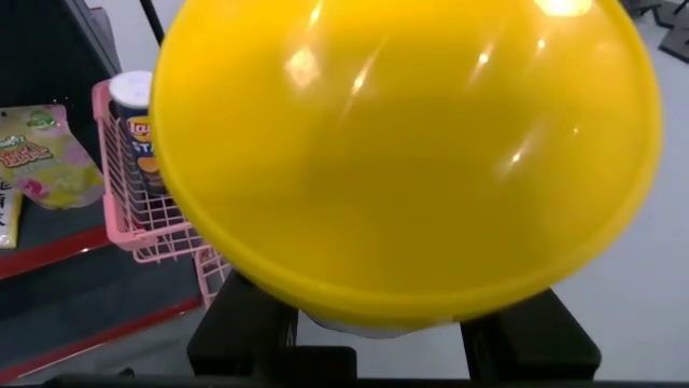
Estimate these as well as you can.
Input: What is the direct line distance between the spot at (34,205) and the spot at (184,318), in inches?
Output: about 21.4 in
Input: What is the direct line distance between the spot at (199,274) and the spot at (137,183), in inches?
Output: about 20.1 in
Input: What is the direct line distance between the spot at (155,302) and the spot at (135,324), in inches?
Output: about 3.0 in
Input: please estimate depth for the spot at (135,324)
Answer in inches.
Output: about 38.9 in
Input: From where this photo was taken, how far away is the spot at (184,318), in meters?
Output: about 1.079 m
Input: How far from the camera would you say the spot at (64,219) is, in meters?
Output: about 0.675 m
